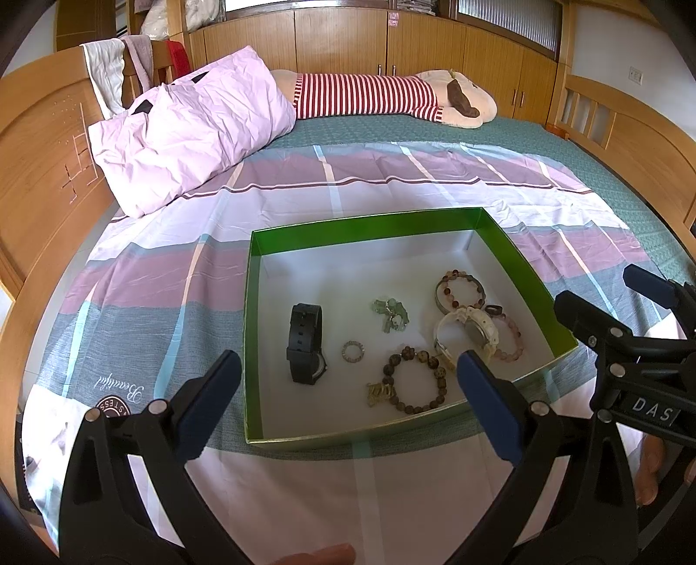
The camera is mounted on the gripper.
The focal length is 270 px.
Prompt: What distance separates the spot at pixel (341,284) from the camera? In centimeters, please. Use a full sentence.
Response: The spot at pixel (341,284) is at a depth of 30.9 centimeters.

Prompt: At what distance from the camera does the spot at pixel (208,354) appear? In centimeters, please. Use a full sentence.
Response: Along the camera's viewing axis, the spot at pixel (208,354) is 24.5 centimeters out.

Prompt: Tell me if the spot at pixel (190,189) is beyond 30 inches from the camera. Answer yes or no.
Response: no

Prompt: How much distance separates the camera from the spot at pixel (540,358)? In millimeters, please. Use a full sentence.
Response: In this image, the depth of the spot at pixel (540,358) is roughly 219 millimeters.

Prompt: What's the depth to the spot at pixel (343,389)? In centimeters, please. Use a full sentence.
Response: In camera coordinates, the spot at pixel (343,389) has a depth of 22.8 centimeters.

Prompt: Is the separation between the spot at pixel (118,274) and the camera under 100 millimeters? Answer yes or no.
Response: no

